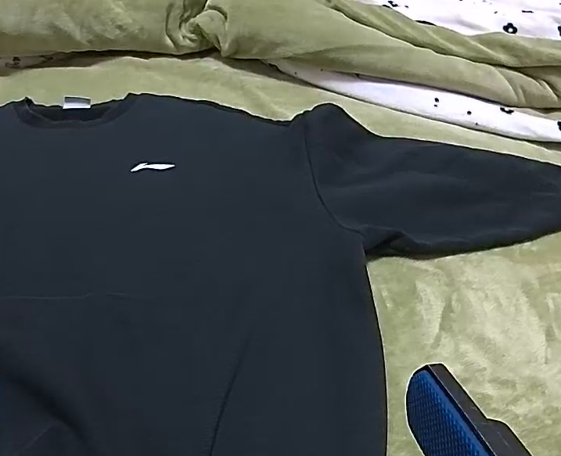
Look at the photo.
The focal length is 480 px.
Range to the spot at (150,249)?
Approximately 404 millimetres
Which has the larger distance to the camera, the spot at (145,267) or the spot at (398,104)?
The spot at (398,104)
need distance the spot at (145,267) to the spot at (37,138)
Approximately 265 millimetres
